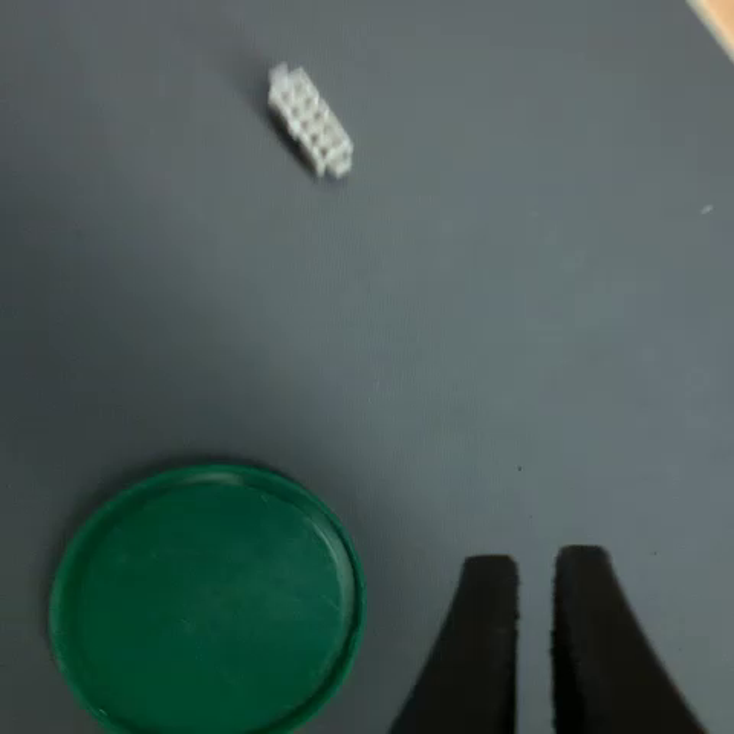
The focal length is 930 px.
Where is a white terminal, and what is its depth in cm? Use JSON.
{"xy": [309, 116], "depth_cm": 26.5}
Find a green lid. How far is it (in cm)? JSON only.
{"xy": [207, 594], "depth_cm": 26.9}
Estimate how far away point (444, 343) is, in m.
0.279
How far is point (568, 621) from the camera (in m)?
0.096
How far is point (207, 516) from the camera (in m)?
0.267
